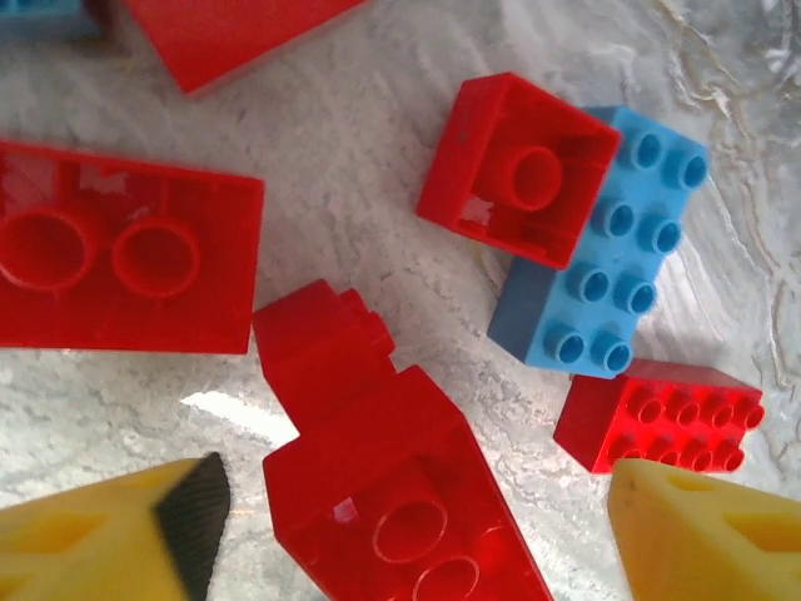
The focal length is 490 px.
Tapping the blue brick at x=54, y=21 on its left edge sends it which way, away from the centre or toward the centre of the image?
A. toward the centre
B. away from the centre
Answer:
A. toward the centre
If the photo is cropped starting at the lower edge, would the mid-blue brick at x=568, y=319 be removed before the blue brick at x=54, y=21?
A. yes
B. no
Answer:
A. yes
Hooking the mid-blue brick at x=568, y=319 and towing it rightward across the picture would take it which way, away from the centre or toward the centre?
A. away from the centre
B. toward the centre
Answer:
A. away from the centre
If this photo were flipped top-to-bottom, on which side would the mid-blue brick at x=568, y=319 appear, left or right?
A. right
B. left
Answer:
A. right
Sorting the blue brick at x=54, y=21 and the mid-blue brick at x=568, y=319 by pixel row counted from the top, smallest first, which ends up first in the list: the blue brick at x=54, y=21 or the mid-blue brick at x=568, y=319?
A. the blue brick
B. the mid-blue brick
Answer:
A. the blue brick
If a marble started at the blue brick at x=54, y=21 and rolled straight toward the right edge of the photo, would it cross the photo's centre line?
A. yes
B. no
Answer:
A. yes
